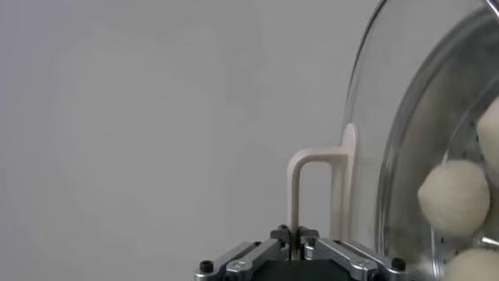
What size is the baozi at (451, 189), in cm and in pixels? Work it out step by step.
Physical size ~ 7.5 cm
Opposite edges: (443, 163), (467, 236)
Size in the image = sqrt((467 - 443)**2 + (236 - 163)**2) = 77 px
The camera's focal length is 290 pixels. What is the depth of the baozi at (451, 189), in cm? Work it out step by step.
Distance from the camera = focal length * physical size / size in the image = 290 * 7.5 / 77 = 28.2 cm
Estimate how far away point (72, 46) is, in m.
0.55
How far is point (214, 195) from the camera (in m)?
0.57
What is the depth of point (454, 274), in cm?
24.5
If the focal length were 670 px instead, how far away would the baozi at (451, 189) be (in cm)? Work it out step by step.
Distance from the camera = focal length * physical size / size in the image = 670 * 7.5 / 77 = 65.3 cm
